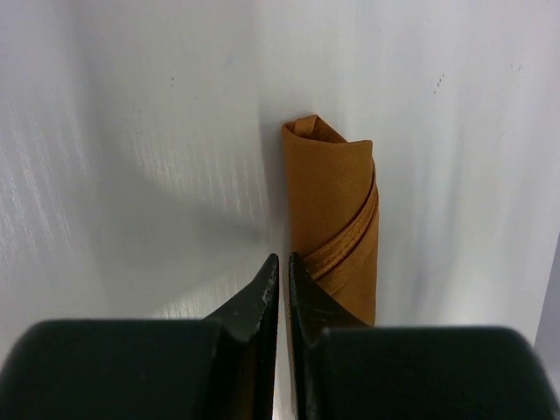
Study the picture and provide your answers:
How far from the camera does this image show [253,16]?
0.12 metres

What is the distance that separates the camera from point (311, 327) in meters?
0.07

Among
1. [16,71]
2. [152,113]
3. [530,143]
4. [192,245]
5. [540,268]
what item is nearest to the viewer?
[16,71]

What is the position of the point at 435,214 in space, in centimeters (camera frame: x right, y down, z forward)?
(10.3, 0.2, 23.5)

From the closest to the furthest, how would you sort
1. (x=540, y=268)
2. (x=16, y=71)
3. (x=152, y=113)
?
(x=16, y=71)
(x=152, y=113)
(x=540, y=268)

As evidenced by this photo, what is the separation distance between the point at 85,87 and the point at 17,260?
2.19 inches

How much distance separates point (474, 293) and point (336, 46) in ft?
0.87

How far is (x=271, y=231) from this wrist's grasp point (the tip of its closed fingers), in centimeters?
1.2

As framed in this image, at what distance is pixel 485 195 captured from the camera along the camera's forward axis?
27.2 cm

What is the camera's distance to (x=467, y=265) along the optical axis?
28.6 centimetres

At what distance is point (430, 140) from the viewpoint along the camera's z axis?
0.688 ft

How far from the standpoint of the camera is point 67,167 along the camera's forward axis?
0.10m

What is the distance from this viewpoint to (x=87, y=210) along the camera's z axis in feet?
0.36

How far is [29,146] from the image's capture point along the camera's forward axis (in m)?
0.10

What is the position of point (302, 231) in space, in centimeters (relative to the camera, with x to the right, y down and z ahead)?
(0.7, 0.8, 13.8)

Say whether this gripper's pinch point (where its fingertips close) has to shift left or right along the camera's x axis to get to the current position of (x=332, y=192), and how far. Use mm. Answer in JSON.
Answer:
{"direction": "right", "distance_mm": 20}

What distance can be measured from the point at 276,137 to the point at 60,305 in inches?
3.91

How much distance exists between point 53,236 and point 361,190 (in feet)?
0.36

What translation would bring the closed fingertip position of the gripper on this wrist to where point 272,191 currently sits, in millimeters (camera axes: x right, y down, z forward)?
(-4, -27, 1)

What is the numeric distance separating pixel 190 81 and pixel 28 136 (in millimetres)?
51

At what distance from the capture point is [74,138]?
103 mm

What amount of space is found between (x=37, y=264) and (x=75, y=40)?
6.8cm

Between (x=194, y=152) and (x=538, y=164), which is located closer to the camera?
(x=194, y=152)

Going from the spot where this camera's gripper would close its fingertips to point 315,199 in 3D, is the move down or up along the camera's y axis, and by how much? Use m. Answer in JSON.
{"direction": "up", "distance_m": 0.023}

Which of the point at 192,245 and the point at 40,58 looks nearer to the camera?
the point at 40,58

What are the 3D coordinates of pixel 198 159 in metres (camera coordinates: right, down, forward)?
(-0.032, -0.019, 0.127)

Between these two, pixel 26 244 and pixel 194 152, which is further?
pixel 194 152
